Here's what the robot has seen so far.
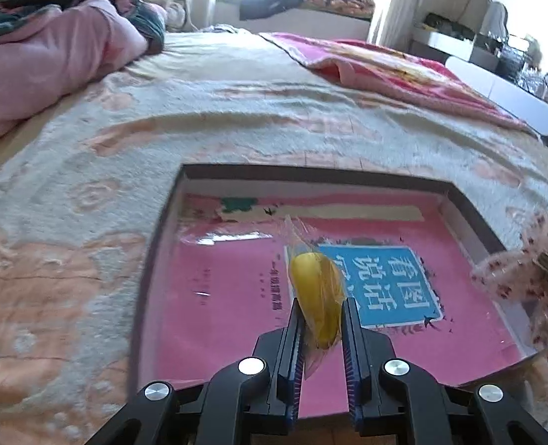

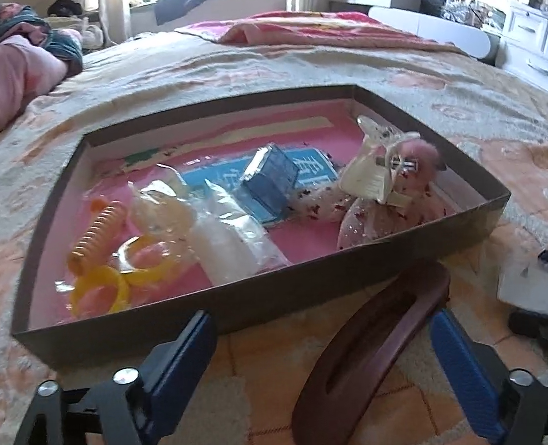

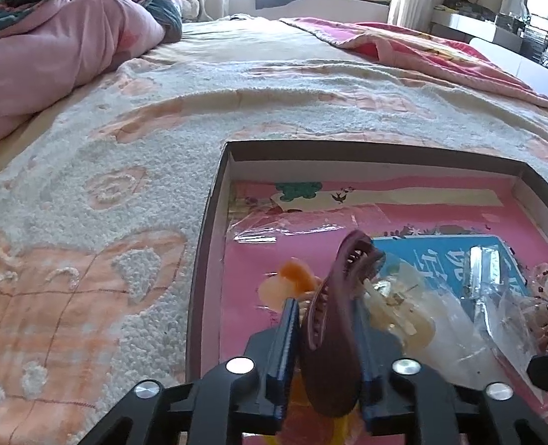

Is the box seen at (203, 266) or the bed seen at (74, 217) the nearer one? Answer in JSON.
{"estimate": "box"}
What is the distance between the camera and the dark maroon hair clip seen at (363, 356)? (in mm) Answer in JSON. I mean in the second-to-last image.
{"estimate_mm": 109}
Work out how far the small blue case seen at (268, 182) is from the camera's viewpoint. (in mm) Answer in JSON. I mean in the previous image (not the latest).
{"estimate_mm": 184}
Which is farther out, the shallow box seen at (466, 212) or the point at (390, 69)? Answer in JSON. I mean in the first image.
{"estimate": "point at (390, 69)"}
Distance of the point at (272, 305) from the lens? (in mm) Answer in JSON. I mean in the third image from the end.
{"estimate_mm": 215}
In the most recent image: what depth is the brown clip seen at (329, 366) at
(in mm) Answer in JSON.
{"estimate_mm": 88}
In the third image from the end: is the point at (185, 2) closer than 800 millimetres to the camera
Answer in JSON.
{"estimate": false}
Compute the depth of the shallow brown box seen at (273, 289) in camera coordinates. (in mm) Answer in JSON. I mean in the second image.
{"estimate_mm": 128}
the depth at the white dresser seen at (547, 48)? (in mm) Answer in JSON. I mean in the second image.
{"estimate_mm": 848}
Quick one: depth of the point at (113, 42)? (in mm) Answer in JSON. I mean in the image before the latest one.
{"estimate_mm": 1845}
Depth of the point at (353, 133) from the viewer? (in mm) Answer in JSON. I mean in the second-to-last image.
{"estimate_mm": 296}
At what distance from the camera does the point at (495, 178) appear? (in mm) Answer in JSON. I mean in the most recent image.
{"estimate_mm": 250}
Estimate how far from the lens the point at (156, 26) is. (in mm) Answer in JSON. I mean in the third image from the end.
{"estimate_mm": 885}
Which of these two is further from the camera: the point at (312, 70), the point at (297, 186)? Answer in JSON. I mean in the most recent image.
{"estimate": "point at (312, 70)"}
